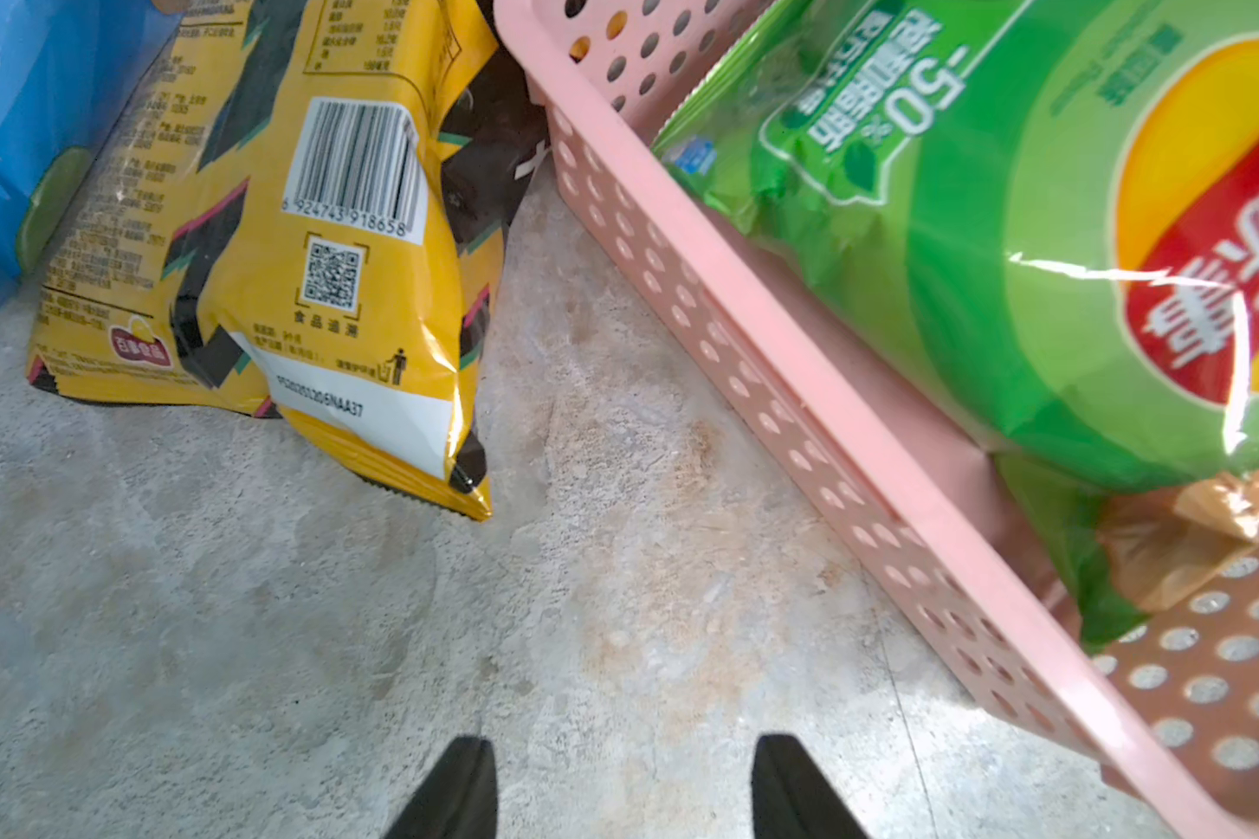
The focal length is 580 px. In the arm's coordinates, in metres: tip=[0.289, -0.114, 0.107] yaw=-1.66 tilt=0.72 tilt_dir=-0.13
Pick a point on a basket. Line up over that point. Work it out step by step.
Basket: pixel (1236, 715)
Where the gripper would land: (614, 676)
Error right in the image: about 0.152 m
Error up in the image: about -0.002 m
Image right, in the arm's axes = (cos(yaw), sin(yaw)) = (cos(-1.66), sin(-1.66)) = (-0.089, -0.996)
Image up, in the arm's axes = (-sin(yaw), cos(yaw)) = (0.996, -0.089)
Move = error right * image right + error up * image up = 0.152 * (-0.089, -0.996) + (-0.002) * (0.996, -0.089) = (-0.016, -0.151) m
Goal = tip + move = (0.289, -0.114) + (-0.016, -0.151) = (0.273, -0.265) m
Distance to move = sqrt((-0.016)^2 + (-0.151)^2) = 0.152 m
Lined up before the move (within 0.02 m)? 0.152 >= 0.02, so no
